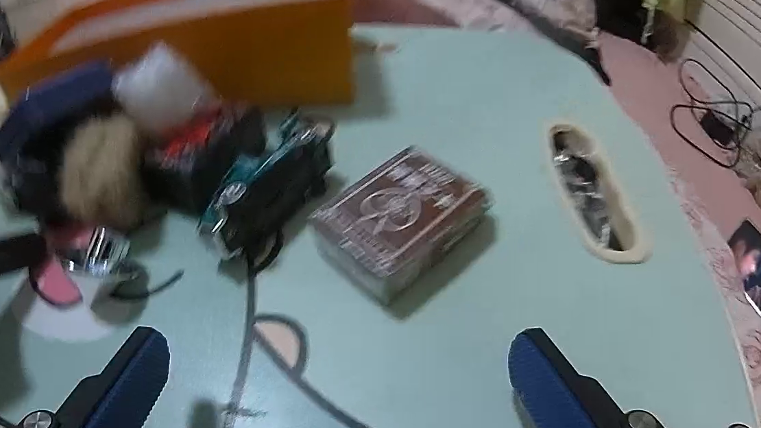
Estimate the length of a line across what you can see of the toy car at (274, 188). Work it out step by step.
Actual size ≈ 3.3 cm
Edge pixels: (236, 160), (301, 208)
Apparent size = √((301 − 236)² + (208 − 160)²) = 81 px
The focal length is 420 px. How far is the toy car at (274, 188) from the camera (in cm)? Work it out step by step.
Depth = focal length × actual size / apparent size = 420 × 3.3 / 81 = 17.1 cm
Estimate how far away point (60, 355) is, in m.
0.131
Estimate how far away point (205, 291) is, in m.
0.151
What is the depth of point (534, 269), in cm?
14.8
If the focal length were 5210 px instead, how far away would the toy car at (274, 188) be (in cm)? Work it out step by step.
Depth = focal length × actual size / apparent size = 5210 × 3.3 / 81 = 212.3 cm
